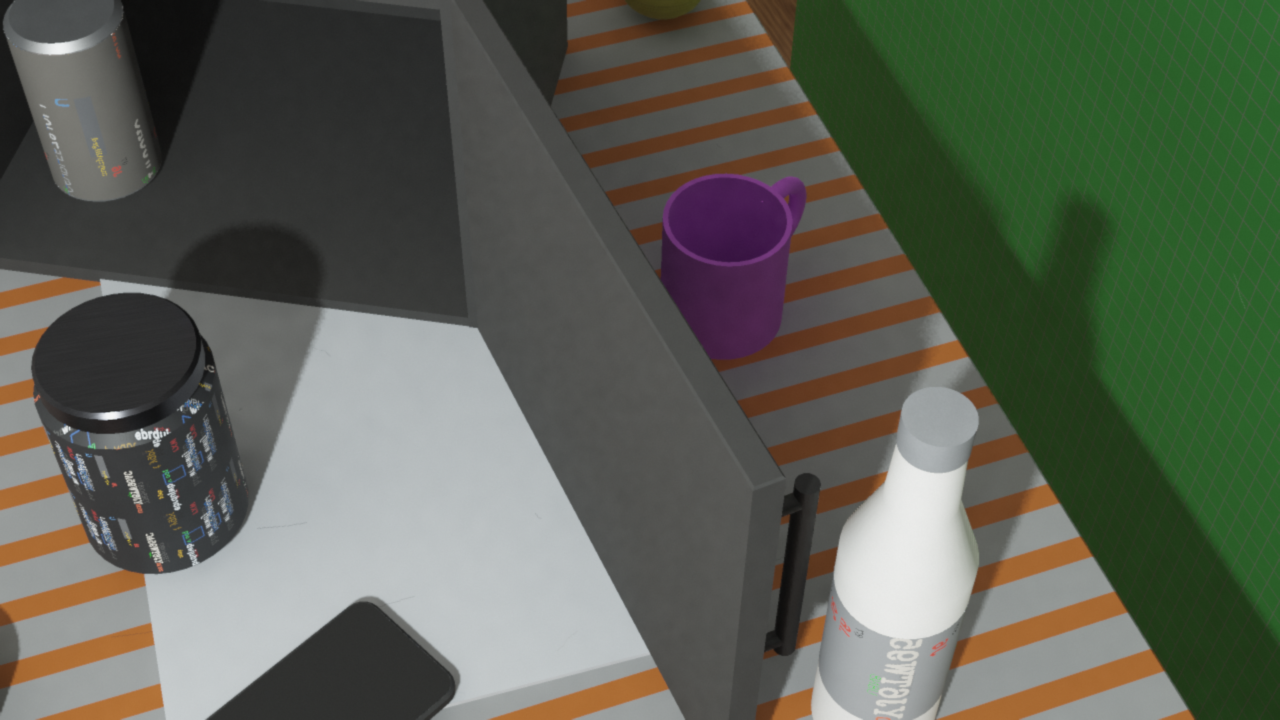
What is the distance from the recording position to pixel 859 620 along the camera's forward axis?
0.763 m

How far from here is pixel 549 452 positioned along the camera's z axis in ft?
3.106

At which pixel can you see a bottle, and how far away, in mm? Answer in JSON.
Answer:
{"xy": [903, 573], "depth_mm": 733}

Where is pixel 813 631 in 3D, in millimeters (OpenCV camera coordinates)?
(88, 137, 894)

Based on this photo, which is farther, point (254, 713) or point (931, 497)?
point (254, 713)

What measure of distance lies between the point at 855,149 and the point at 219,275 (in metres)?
0.724

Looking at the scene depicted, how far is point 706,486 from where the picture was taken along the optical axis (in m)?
0.704

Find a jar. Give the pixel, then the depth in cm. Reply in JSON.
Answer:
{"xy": [140, 431], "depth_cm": 82.1}

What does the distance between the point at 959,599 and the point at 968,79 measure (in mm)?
678

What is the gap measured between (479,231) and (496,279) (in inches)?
1.06

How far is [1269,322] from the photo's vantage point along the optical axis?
1.042m

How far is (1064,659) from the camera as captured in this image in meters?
0.885

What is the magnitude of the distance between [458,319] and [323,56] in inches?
9.78

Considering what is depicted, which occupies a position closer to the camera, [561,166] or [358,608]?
[561,166]

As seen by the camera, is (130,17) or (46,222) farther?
(130,17)

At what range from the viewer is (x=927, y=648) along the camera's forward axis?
30.22 inches

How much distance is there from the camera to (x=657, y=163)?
111.2 centimetres

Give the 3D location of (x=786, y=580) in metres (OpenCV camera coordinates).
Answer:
(0.064, 0.096, 0.773)

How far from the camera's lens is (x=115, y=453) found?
0.822 metres
